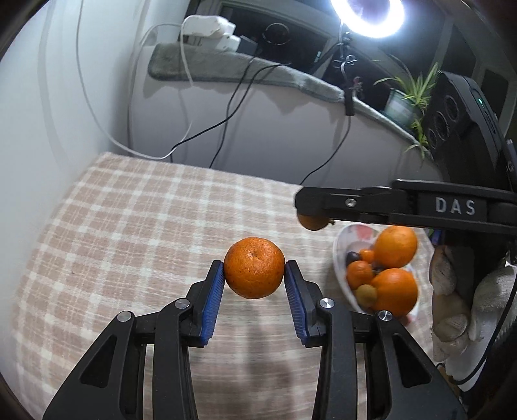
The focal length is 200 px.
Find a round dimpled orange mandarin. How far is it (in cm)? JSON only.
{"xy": [254, 271], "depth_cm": 10.7}
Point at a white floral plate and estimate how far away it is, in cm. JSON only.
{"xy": [342, 246], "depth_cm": 25.1}
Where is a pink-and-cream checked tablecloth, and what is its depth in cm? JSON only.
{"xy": [129, 226], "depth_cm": 20.1}
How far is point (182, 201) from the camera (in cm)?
25.5
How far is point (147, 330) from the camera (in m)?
0.063
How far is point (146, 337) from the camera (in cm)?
6.2
